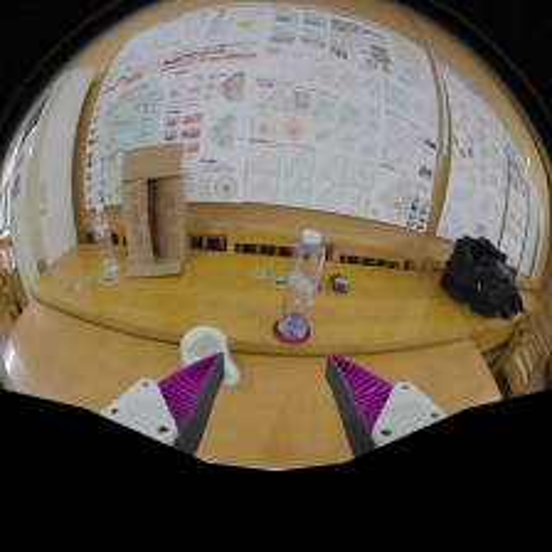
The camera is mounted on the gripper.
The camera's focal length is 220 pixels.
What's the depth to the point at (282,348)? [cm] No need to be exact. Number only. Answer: 46
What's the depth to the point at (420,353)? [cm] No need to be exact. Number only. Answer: 50
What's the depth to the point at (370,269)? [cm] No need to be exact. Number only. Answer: 84
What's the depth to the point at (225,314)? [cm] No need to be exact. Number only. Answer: 51
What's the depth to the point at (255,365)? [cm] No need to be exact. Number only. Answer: 45
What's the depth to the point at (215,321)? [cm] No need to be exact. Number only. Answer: 48
